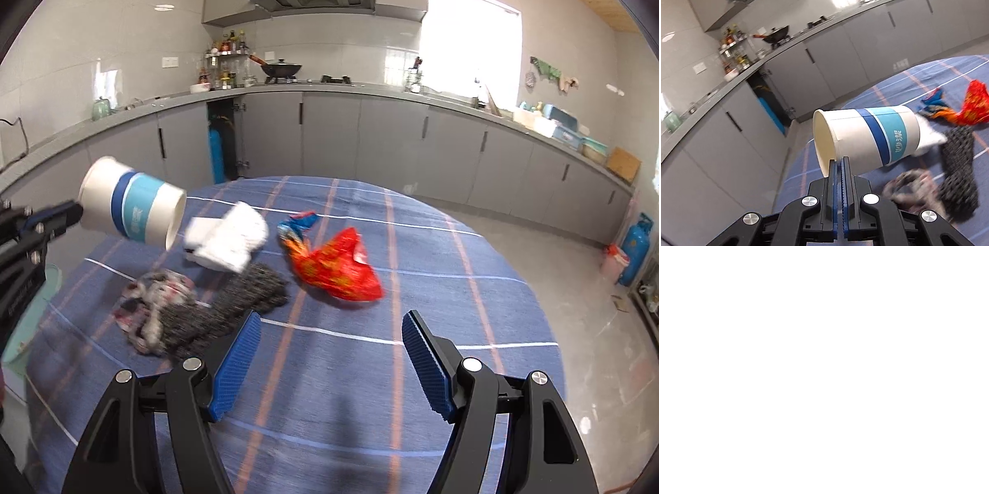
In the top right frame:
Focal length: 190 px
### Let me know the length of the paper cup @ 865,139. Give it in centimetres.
Maybe 9.4 centimetres.

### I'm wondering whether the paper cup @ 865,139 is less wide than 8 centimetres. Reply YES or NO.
YES

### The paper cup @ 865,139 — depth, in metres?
The paper cup @ 865,139 sits about 0.133 metres away.

